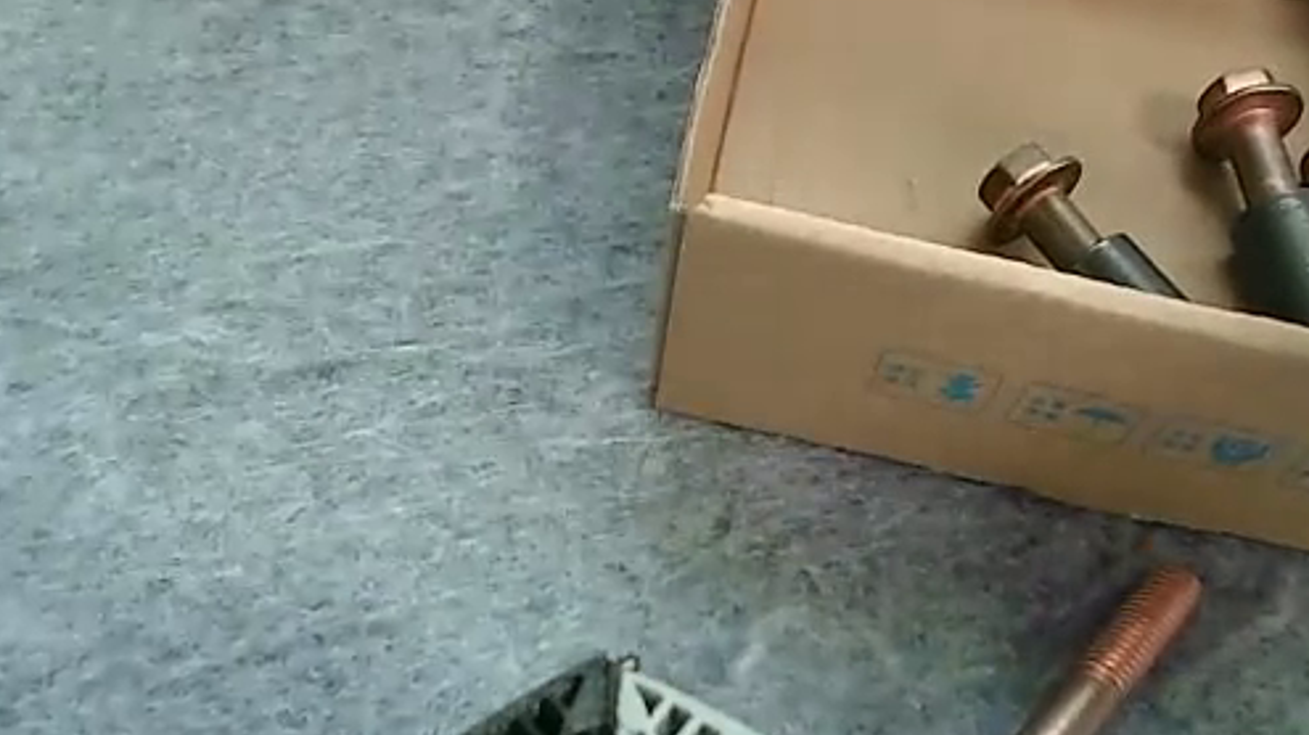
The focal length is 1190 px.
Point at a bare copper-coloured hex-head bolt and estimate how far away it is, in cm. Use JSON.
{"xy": [1249, 109], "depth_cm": 23.0}
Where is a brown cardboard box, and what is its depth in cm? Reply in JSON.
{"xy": [918, 25], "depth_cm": 25.3}
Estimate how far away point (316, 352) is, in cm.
20.4
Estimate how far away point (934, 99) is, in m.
0.24
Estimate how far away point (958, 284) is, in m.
0.16
